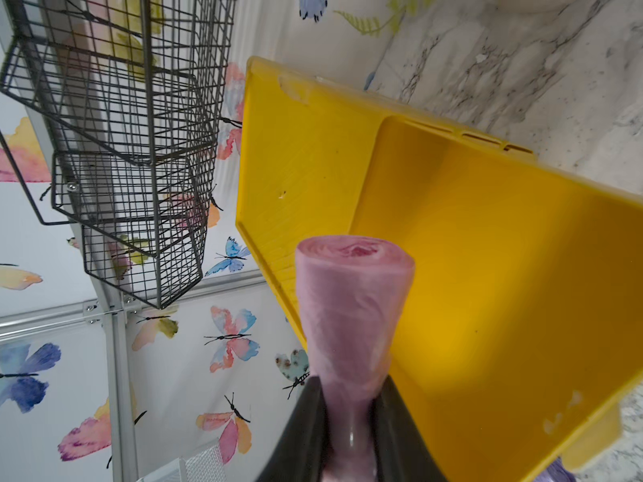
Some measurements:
Is the separation between point (x=591, y=129) and the camera under 37 cm? Yes or no? -> yes
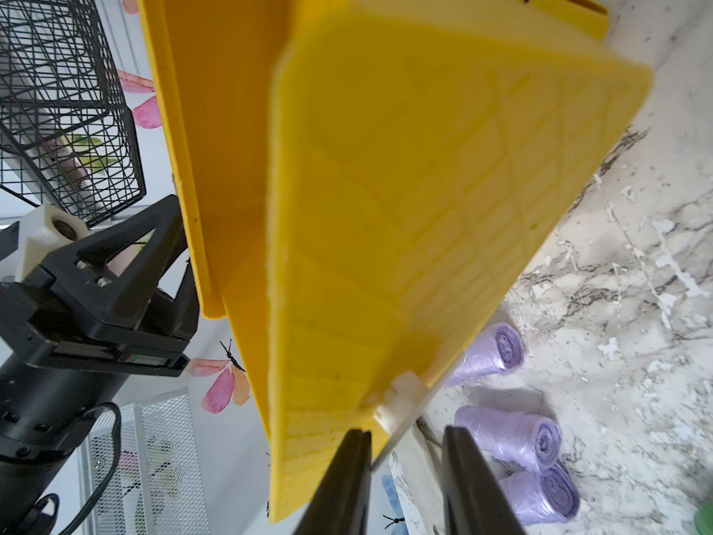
Is the separation between point (x=664, y=447) and the camera under 10 cm? Yes or no? -> no
